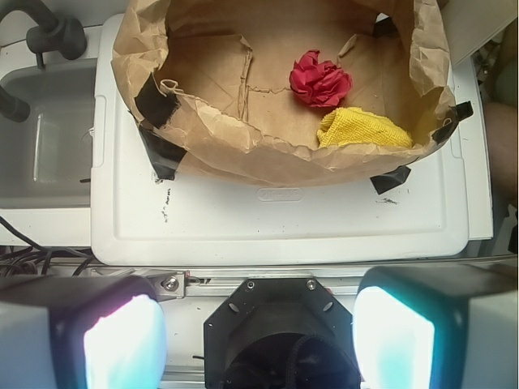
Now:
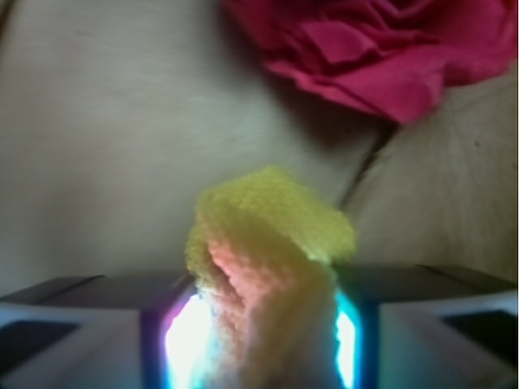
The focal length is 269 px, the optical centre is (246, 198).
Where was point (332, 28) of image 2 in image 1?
[319, 97]
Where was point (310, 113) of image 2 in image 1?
[318, 113]
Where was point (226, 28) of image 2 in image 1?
[295, 102]
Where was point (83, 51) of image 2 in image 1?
[267, 116]
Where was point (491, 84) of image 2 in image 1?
[357, 92]
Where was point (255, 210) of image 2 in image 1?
[315, 137]
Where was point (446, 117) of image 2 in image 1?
[349, 103]
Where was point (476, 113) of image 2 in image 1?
[356, 99]
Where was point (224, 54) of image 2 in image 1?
[296, 107]
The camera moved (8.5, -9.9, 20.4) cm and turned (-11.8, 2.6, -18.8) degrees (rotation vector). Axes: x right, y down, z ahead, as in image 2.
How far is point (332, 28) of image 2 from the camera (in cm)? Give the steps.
Match in image 1: (319, 97)
Lens distortion: too large to triangulate
Depth by eye ≈ 3.9 cm
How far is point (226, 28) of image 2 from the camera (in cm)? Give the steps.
Match in image 1: (295, 102)
Lens distortion: too large to triangulate
Depth by eye ≈ 6.0 cm
